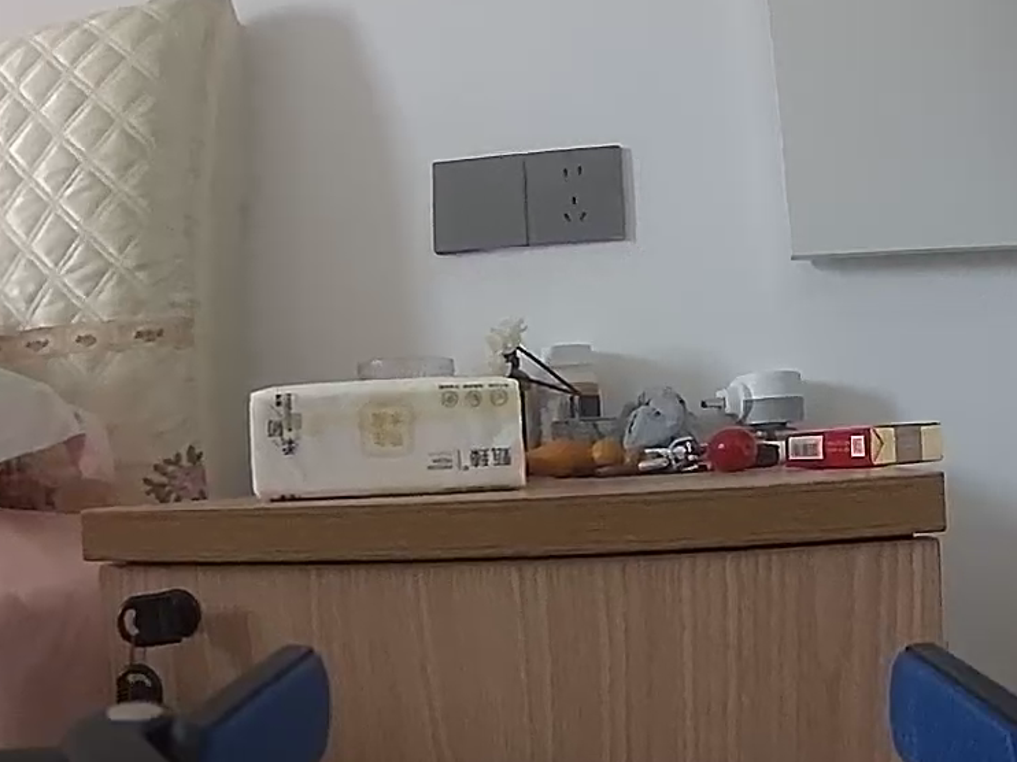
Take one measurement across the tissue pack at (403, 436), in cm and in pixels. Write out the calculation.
True span ≈ 13.2 cm
Opposite edges: (251, 443), (524, 432)
Span in pixels = √((524 − 251)² + (443 − 432)²) = 273 px
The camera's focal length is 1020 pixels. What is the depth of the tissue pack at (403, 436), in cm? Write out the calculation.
Depth = focal length × true span ÷ span in pixels = 1020 × 13.2 ÷ 273 = 49.3 cm
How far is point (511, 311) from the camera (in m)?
0.865
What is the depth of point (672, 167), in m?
0.853
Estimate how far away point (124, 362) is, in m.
0.759
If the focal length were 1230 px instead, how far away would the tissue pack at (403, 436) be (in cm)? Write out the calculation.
Depth = focal length × true span ÷ span in pixels = 1230 × 13.2 ÷ 273 = 59.5 cm
